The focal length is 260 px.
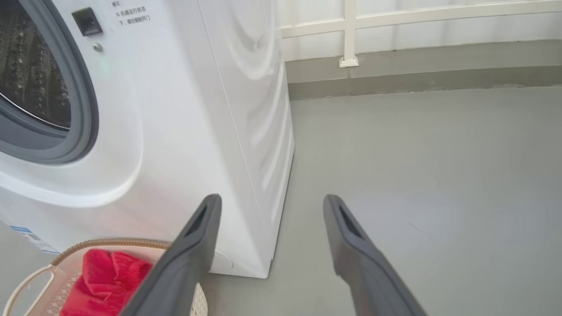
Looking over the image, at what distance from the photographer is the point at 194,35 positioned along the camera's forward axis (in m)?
0.23

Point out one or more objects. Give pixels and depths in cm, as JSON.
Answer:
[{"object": "white railing", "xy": [348, 20], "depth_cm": 97.4}]

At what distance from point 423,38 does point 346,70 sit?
0.38 m

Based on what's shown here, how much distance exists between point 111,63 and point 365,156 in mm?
636

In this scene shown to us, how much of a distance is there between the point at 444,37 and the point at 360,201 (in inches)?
35.65

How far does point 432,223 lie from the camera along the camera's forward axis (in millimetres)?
535

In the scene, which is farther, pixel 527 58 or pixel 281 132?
pixel 527 58

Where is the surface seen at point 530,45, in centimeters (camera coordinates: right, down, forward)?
(92.5, -41.7, 97.6)

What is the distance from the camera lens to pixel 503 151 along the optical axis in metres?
0.66

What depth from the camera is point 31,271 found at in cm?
56.9

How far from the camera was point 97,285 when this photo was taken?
1.150 feet

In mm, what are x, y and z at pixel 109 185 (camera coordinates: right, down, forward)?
(-263, 42, 372)

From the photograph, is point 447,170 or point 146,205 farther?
point 447,170

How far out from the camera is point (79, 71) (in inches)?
10.02

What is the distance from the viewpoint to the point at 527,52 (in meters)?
0.94

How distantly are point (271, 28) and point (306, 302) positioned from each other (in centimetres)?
50.7

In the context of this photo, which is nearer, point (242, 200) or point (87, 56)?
point (87, 56)

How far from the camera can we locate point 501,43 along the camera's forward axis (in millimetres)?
1021
